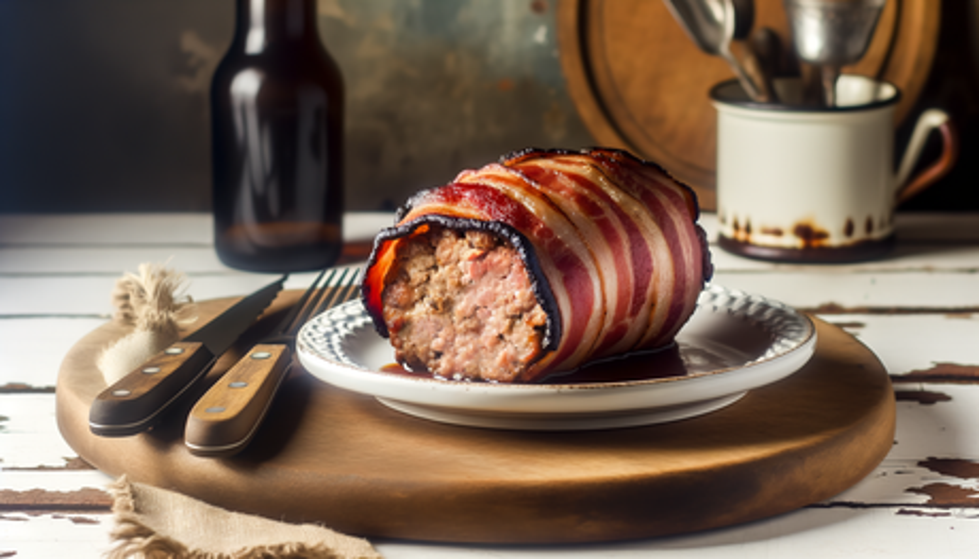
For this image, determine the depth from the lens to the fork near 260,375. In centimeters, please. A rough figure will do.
The fork near 260,375 sits about 70 centimeters away.

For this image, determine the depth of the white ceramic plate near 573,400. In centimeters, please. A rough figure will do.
The white ceramic plate near 573,400 sits about 65 centimeters away.

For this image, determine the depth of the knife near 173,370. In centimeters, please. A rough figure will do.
The knife near 173,370 sits about 70 centimeters away.

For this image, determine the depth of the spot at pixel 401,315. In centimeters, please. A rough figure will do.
The spot at pixel 401,315 sits about 73 centimeters away.

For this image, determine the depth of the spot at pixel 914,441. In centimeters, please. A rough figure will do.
The spot at pixel 914,441 sits about 73 centimeters away.

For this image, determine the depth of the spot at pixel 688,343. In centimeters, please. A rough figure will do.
The spot at pixel 688,343 sits about 81 centimeters away.

